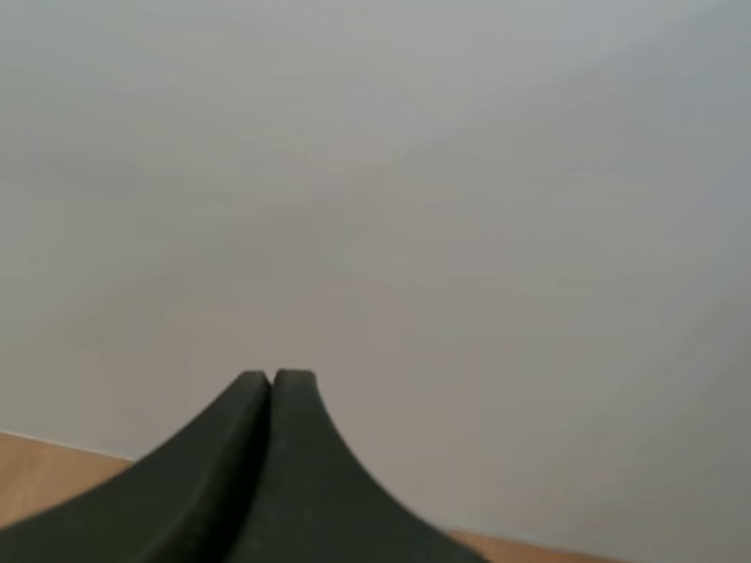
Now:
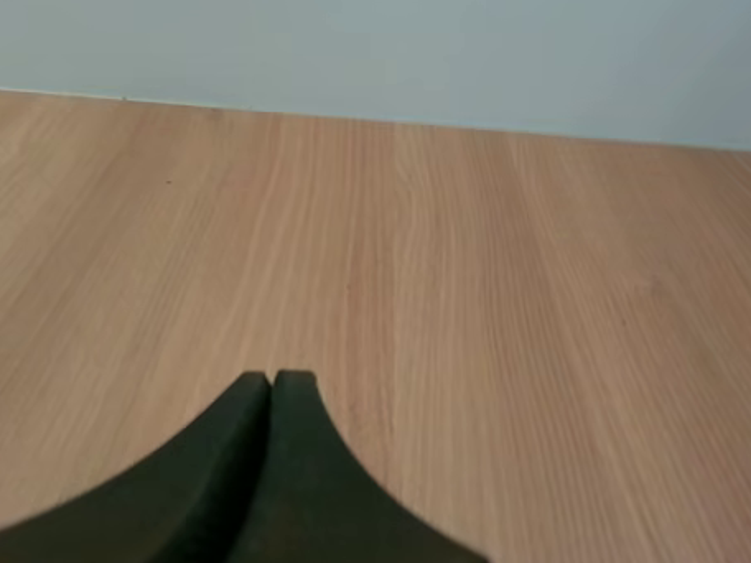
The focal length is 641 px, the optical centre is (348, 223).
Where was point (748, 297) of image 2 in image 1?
out of view
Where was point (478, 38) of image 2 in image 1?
[417, 450]
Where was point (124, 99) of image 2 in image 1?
[118, 456]
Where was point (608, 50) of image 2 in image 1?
[520, 470]
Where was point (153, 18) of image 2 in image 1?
[158, 402]
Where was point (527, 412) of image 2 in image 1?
out of view
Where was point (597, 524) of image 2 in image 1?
out of view
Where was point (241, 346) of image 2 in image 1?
out of view
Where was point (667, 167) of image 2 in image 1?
out of view
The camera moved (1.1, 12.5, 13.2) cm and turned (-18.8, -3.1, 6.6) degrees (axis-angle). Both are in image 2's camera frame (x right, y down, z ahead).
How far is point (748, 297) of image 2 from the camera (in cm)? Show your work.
In image 1: out of view, so can't triangulate
Estimated depth ~ 34.0 cm
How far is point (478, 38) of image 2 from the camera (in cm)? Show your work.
In image 1: (417, 450)
Lens distortion: small
Without the rotation = (417, 450) rotated by (18.8, 3.1, -6.6) degrees = (460, 221)
Disparity in y = 221 - 38 = 183 px
Pixels from centre = 221 - 223 = -2 px
Depth = (focal length * move down - pixels from centre * move ahead) / disparity = (641 * 12.5 - (-2) * 13.2) / 183 = (8012.5 - (-26.4)) / 183 = 8038.9 / 183 = 43.9 cm
